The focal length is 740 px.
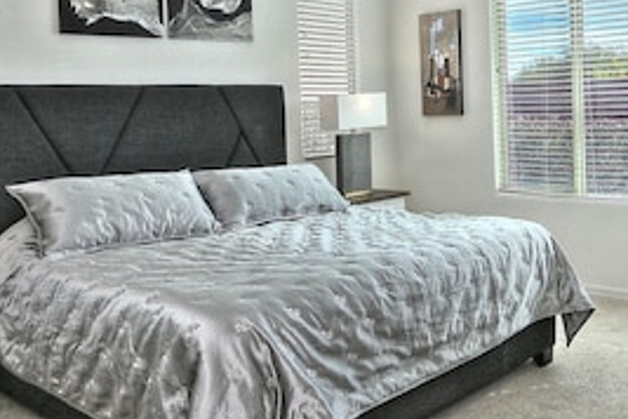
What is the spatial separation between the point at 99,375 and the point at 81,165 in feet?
5.51

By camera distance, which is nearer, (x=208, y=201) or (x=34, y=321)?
(x=34, y=321)

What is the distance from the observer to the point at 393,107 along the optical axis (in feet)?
19.6

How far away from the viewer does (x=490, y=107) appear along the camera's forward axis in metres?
5.28

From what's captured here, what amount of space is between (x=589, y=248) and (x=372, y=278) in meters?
2.54

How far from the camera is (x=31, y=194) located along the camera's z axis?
377 cm

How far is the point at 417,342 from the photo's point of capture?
2.95 m

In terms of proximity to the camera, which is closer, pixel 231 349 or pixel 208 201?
pixel 231 349

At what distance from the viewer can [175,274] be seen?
10.1ft

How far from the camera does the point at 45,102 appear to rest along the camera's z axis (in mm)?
4111

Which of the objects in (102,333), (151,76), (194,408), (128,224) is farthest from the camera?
(151,76)

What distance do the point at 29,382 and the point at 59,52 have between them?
1.79 metres

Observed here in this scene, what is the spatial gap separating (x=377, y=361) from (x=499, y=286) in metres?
0.80

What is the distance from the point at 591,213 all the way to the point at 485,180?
0.87 metres

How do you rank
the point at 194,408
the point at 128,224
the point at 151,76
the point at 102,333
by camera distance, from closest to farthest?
1. the point at 194,408
2. the point at 102,333
3. the point at 128,224
4. the point at 151,76

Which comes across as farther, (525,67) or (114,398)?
(525,67)

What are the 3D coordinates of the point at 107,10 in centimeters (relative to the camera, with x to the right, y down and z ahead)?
(-117, -116, 434)

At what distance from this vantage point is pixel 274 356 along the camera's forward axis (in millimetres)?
2470

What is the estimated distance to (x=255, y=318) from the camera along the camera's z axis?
249cm

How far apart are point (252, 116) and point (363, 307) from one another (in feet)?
8.06

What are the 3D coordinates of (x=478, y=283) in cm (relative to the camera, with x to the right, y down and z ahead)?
(72, 31, 320)

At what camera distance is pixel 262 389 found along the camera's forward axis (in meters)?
2.43

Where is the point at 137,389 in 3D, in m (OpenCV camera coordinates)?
(-0.56, 0.58, 2.68)
